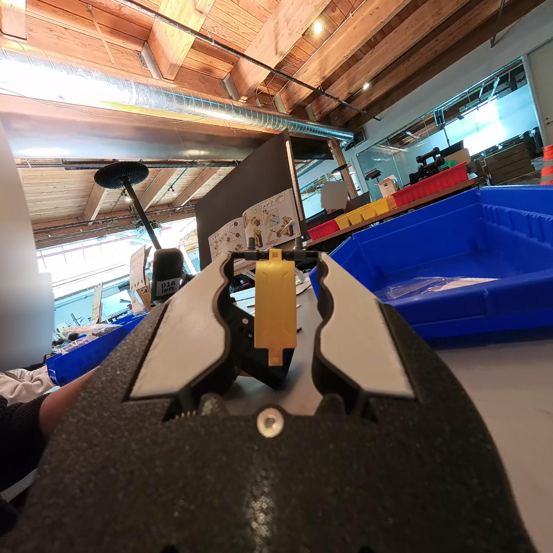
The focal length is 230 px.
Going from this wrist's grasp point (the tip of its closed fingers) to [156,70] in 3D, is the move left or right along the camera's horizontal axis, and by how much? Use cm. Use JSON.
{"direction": "left", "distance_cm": 135.5}

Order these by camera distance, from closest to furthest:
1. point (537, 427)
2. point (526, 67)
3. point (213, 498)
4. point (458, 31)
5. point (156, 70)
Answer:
point (213, 498) → point (537, 427) → point (156, 70) → point (458, 31) → point (526, 67)

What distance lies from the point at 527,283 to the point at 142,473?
0.25 metres

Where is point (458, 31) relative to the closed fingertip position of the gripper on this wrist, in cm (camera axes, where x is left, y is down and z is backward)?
(-341.5, -459.7, -421.0)

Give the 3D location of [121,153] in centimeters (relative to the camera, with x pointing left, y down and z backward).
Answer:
(169.6, -134.6, -254.2)

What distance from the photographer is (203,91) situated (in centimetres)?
320.0

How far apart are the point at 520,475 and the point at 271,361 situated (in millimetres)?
132

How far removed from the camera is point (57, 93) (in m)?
1.87

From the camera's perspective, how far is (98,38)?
7.598ft

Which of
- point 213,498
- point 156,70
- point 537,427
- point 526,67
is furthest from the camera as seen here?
point 526,67

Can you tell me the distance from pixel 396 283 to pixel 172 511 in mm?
436

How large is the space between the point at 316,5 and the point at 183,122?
79.36 inches

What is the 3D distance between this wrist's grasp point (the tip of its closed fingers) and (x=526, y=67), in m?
8.13

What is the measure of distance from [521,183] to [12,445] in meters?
6.78

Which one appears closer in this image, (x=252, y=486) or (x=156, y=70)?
(x=252, y=486)

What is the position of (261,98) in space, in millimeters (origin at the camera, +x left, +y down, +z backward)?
(261, -3135, -4090)

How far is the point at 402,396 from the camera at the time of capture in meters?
0.06

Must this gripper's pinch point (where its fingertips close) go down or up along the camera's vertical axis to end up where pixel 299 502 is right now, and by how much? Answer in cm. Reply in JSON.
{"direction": "down", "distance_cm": 5.5}

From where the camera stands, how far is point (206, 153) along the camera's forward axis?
11.168 ft

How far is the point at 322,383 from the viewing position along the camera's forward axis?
75 millimetres

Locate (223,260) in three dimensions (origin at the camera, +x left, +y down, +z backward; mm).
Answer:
(28, -8, -122)

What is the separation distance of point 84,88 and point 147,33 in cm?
123.5

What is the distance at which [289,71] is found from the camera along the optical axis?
3.91 m

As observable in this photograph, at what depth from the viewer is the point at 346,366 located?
0.07 meters

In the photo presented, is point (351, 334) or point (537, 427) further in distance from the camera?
point (537, 427)

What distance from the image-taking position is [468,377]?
175 millimetres

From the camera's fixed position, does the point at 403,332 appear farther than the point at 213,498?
Yes
